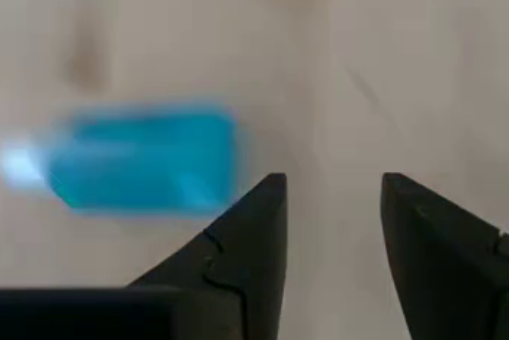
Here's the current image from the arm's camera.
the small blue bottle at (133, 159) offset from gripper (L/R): left 6.7 centimetres
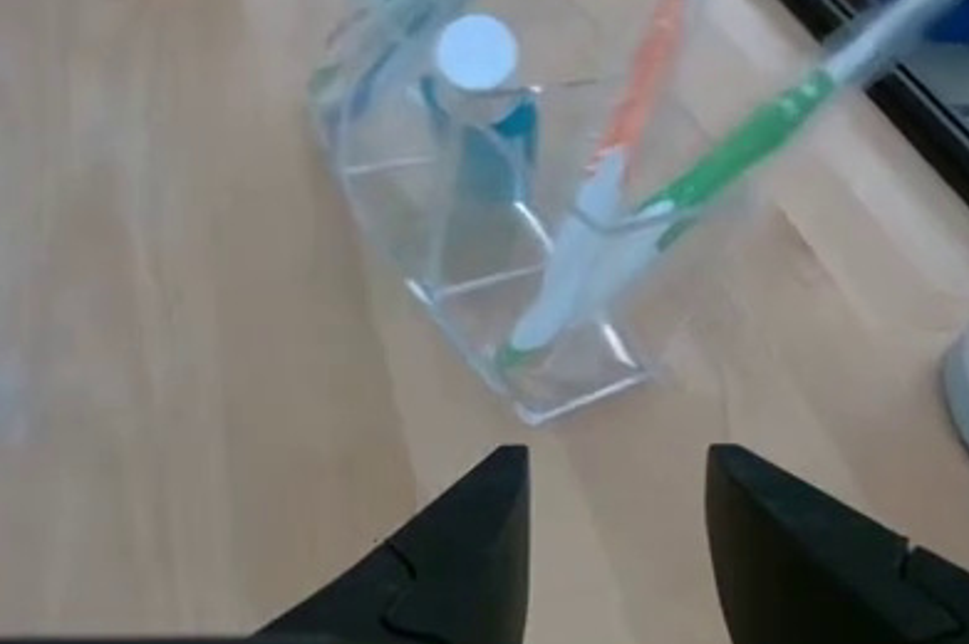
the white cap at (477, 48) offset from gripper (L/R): left 2.8 centimetres
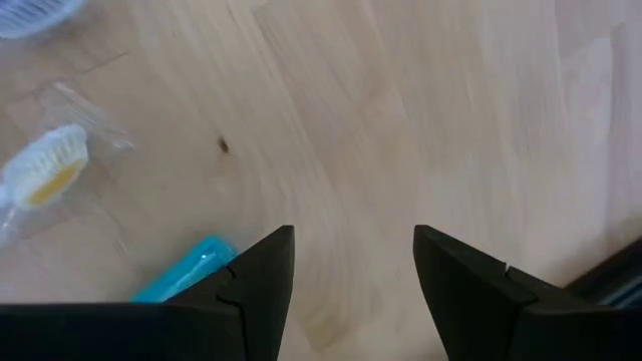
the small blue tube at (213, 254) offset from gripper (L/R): left 6.0 centimetres
